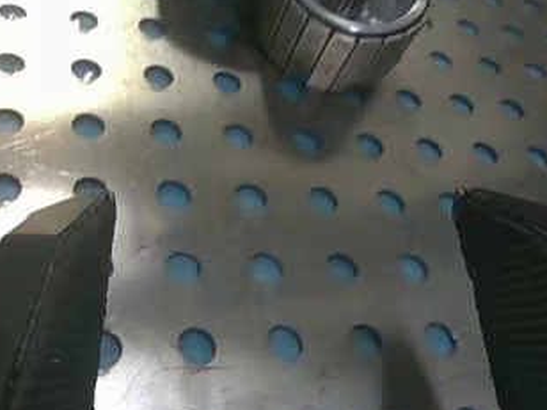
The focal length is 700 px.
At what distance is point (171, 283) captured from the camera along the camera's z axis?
12.4 cm

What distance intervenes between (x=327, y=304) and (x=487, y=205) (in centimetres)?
4.2

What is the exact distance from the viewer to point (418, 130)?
6.72 inches

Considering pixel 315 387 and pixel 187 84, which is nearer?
pixel 315 387

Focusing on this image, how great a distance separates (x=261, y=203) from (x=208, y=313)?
0.03m

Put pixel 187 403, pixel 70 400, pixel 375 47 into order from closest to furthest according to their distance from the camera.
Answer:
pixel 70 400 < pixel 187 403 < pixel 375 47

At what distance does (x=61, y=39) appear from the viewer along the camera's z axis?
148 mm

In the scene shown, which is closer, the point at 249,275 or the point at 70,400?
the point at 70,400

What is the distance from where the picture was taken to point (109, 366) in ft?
0.37

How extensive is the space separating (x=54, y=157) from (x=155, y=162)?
20 mm

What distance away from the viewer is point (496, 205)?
0.326ft

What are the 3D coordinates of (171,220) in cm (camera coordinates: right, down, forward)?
(-1.9, 0.3, 13.2)

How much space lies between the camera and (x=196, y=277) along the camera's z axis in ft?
0.42

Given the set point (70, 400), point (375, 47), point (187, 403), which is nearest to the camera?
point (70, 400)

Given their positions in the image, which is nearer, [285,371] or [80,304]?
[80,304]

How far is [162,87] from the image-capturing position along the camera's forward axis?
0.15 metres

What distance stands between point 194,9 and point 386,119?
0.05m

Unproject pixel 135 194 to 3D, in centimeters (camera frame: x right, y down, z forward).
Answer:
(-2.6, -0.2, 13.3)

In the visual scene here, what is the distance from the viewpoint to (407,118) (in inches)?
6.78

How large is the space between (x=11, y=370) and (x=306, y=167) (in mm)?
97

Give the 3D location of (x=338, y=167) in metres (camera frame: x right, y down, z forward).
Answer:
(0.014, -0.008, 0.155)

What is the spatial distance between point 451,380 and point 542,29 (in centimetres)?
12.8

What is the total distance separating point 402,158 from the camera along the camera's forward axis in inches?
6.44
